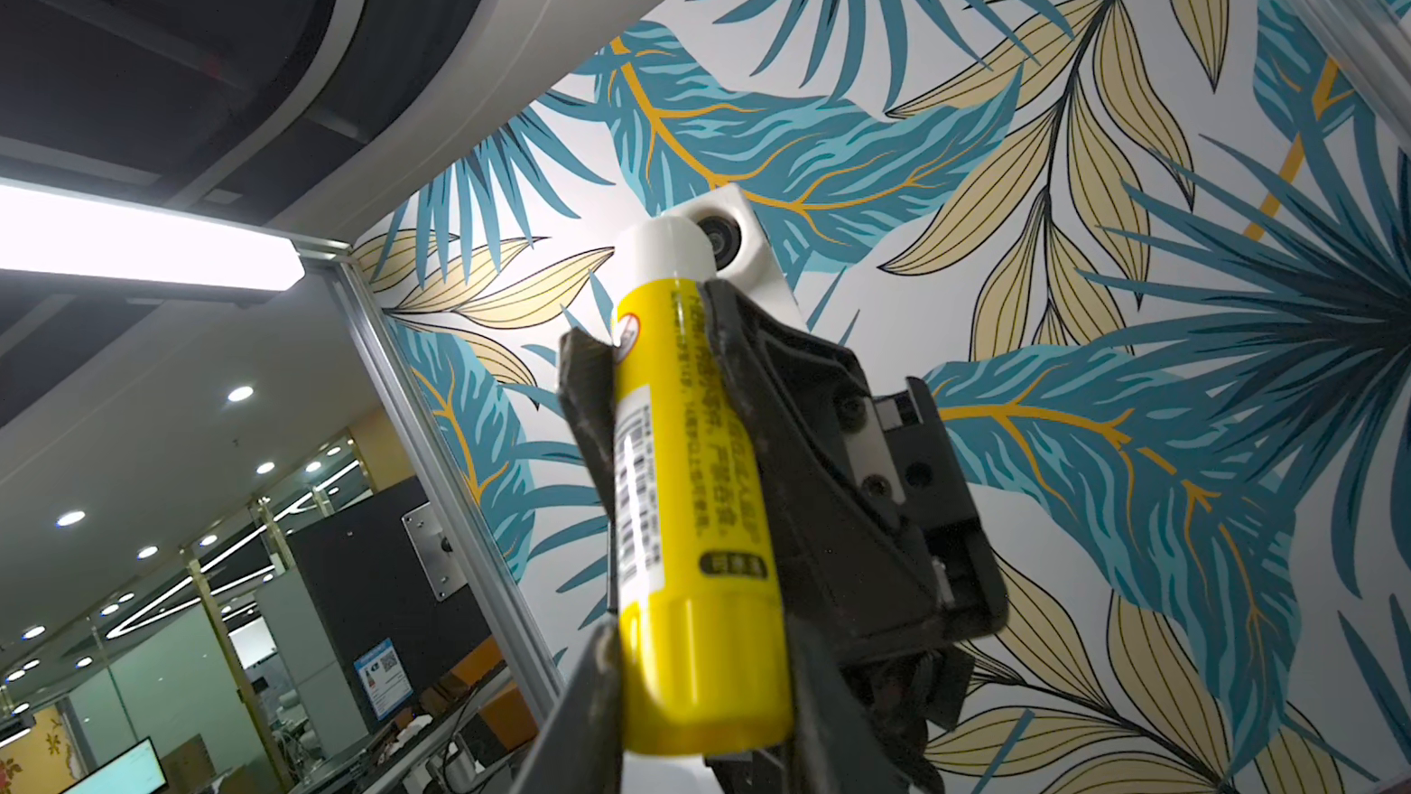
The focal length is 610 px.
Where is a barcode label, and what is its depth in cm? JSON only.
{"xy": [634, 418], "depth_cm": 10.0}
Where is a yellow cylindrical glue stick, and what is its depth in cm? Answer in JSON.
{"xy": [700, 592], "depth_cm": 8.1}
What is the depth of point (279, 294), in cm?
60.6
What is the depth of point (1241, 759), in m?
0.572
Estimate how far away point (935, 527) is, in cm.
14.3
